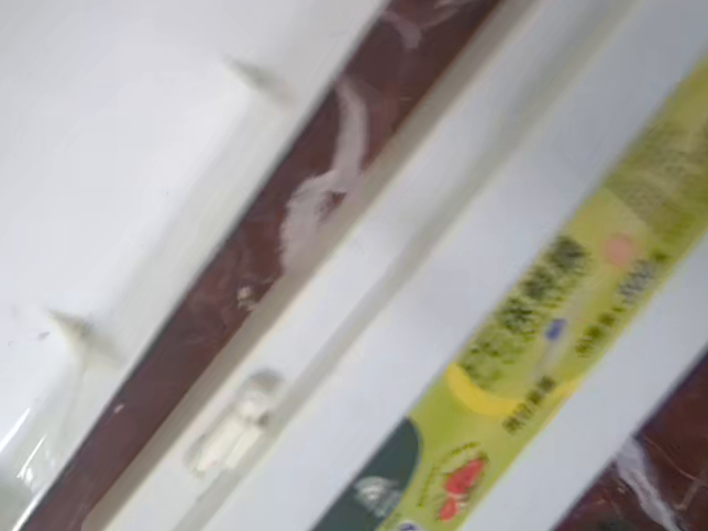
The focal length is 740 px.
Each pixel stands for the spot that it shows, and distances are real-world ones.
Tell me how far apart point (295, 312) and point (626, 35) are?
0.355 ft

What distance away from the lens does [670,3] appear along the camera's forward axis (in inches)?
7.82

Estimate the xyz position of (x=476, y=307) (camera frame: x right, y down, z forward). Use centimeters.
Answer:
(2.9, 0.8, 20.7)

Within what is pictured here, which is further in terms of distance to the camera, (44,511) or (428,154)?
(44,511)

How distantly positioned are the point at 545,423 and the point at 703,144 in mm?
79

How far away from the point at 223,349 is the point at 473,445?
2.88 inches

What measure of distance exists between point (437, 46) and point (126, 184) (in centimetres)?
9.8

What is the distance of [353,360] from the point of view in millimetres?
203

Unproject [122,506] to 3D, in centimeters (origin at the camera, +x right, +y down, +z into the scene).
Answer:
(-6.7, 6.3, 21.4)

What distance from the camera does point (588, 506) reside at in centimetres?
27.1

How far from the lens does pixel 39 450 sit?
0.219m

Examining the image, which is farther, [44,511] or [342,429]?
[44,511]

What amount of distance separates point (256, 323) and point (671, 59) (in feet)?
0.417

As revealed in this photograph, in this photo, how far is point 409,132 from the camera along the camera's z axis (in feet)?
0.727

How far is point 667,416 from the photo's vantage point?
0.269 metres

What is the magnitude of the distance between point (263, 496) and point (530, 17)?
138mm

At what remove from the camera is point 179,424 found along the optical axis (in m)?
0.218

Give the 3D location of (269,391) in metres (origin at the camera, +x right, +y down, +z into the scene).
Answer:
(-0.025, 0.031, 0.210)

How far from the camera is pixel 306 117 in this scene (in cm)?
21.5

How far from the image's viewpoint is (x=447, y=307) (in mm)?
205
